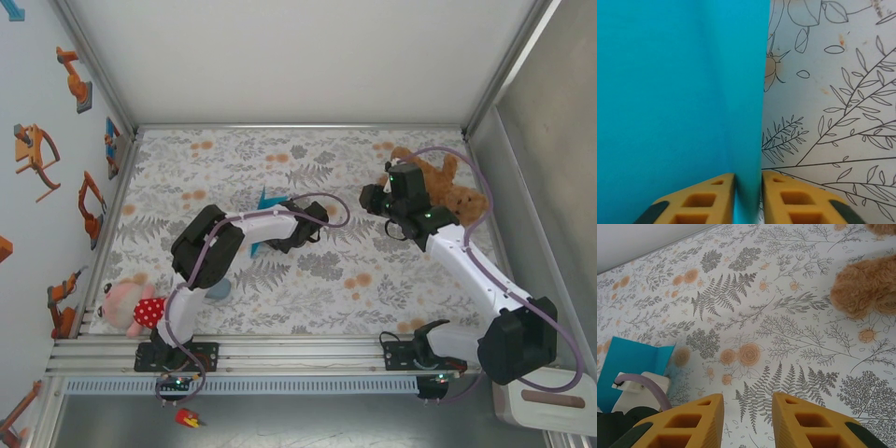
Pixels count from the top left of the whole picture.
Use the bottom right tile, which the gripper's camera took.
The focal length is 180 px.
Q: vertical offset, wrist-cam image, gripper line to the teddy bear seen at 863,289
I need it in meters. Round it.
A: 0.03m up
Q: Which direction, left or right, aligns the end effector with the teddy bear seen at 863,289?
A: right
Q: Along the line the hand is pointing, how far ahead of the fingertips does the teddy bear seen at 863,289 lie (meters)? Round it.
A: about 0.14m
